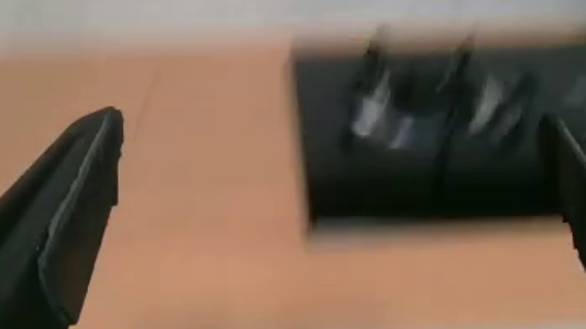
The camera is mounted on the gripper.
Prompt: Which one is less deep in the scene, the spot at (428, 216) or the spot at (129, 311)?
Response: the spot at (129, 311)

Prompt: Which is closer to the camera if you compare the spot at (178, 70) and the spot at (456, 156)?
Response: the spot at (456, 156)

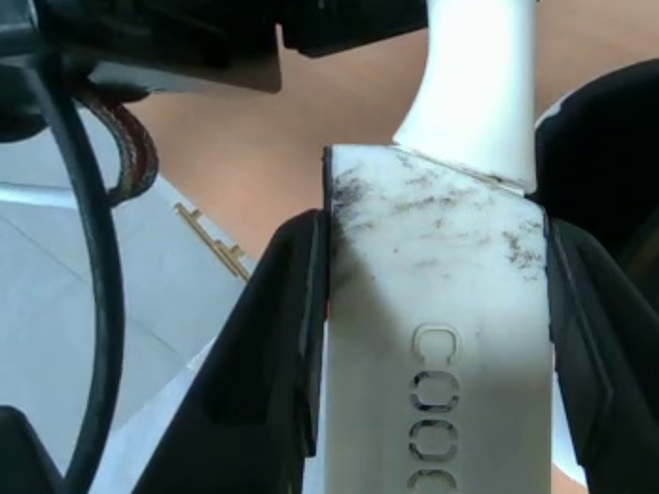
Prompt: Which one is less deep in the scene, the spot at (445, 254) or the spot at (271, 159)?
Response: the spot at (445, 254)

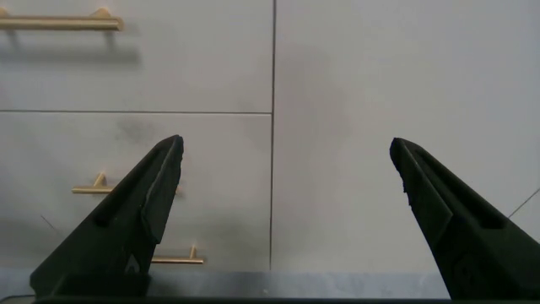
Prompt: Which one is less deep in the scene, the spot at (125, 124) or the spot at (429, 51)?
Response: the spot at (429, 51)

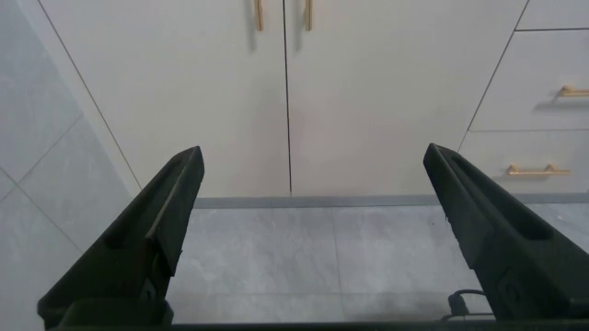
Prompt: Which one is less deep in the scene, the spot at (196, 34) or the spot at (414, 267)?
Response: the spot at (196, 34)

